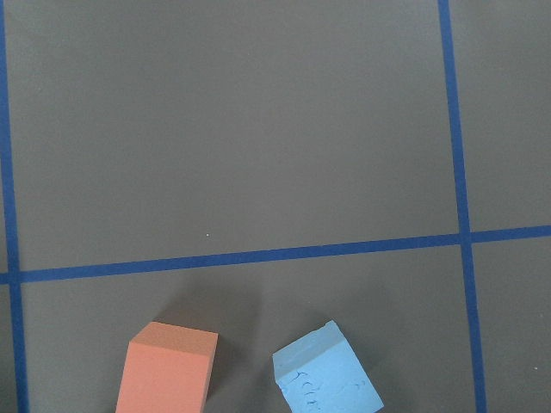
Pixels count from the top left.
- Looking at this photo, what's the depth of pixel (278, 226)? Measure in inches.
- 14 inches
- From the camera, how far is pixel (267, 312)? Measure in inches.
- 14 inches
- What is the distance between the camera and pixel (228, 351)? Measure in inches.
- 14 inches
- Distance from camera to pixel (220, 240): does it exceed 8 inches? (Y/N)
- Y
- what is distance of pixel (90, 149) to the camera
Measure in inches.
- 14 inches
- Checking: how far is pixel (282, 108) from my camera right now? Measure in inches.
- 14 inches
